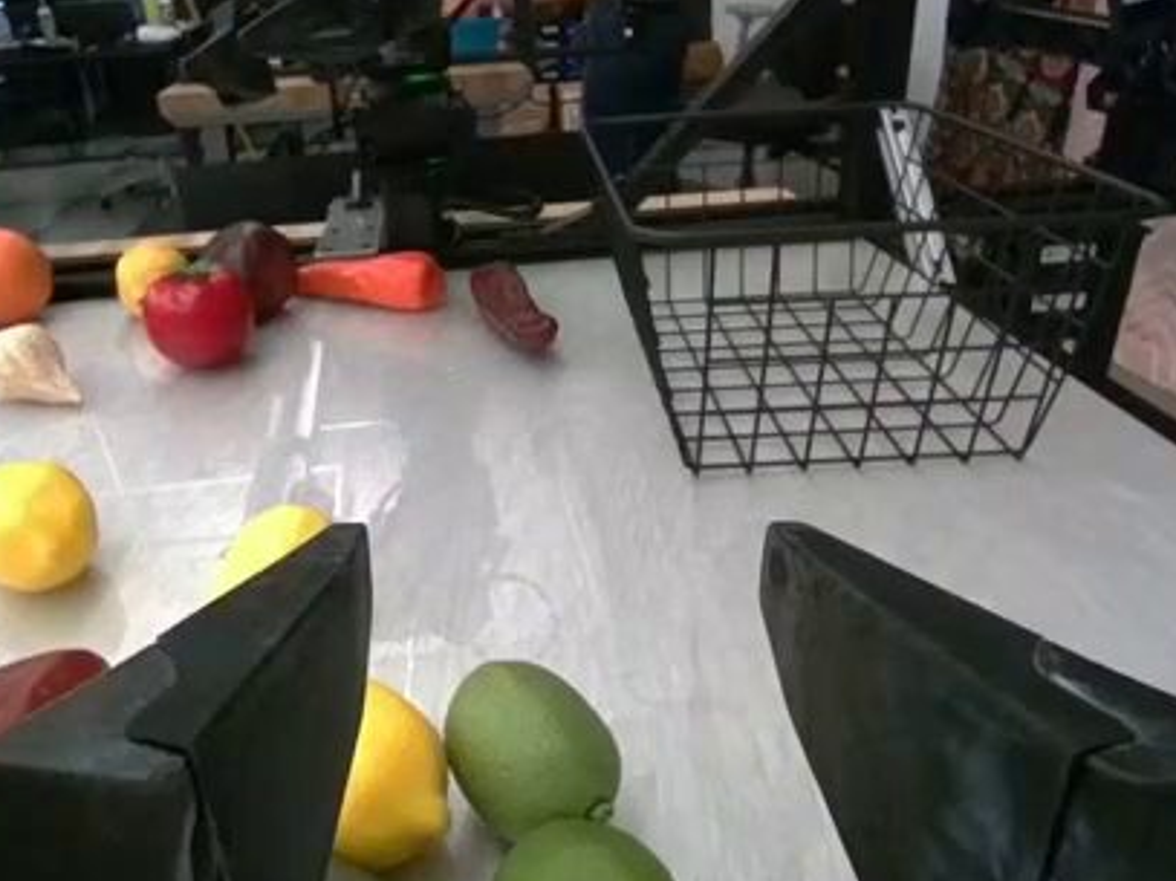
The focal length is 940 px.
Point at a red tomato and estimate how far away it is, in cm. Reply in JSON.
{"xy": [197, 301], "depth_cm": 57.5}
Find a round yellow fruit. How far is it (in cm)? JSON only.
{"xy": [24, 515], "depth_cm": 37.1}
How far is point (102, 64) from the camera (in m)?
4.279
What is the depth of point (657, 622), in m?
0.351
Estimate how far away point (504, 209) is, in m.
0.819
